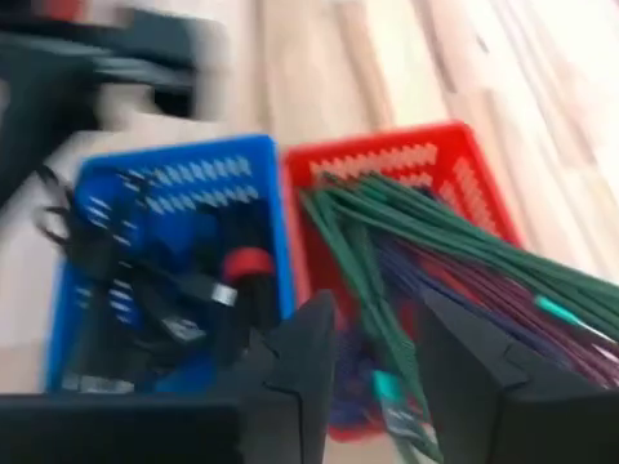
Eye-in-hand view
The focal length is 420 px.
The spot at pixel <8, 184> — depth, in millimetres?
147 millimetres
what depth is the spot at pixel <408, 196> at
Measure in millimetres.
219 millimetres
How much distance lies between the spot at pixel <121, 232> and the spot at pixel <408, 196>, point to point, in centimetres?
15.4 centimetres
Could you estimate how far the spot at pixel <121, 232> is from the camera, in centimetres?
23.0 centimetres
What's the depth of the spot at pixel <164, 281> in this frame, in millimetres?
218 millimetres
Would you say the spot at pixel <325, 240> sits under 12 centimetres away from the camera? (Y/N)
N
